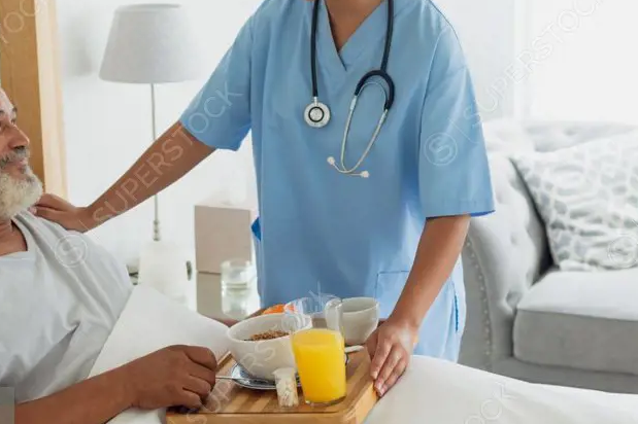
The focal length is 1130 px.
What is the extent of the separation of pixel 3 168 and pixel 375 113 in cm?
65

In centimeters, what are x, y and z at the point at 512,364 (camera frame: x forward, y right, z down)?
(321, 54, 43)

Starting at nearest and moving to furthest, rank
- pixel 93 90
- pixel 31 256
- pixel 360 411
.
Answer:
pixel 360 411, pixel 31 256, pixel 93 90

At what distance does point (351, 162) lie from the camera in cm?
201

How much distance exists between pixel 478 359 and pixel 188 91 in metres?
1.20

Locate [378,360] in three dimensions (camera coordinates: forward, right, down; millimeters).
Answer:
(1743, 91, 228)

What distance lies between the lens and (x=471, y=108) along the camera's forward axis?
6.44ft

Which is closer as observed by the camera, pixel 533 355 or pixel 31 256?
pixel 31 256

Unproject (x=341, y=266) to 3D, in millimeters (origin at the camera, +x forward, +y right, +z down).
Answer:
(2117, 42, 101)

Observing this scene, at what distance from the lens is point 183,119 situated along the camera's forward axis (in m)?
2.17

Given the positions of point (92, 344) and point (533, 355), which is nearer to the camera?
point (92, 344)

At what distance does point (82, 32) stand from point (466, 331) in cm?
134

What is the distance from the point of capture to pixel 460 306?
220 centimetres

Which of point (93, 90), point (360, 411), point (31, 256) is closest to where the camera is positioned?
point (360, 411)

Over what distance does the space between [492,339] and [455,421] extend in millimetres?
1511

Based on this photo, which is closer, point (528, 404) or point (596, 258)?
point (528, 404)

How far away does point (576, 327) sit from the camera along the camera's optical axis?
3119mm

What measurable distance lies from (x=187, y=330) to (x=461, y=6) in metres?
2.87

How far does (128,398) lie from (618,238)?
197cm

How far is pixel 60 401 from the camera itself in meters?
1.75

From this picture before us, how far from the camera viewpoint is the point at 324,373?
5.44ft

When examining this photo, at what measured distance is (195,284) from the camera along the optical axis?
3171mm

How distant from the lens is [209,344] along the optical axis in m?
2.03
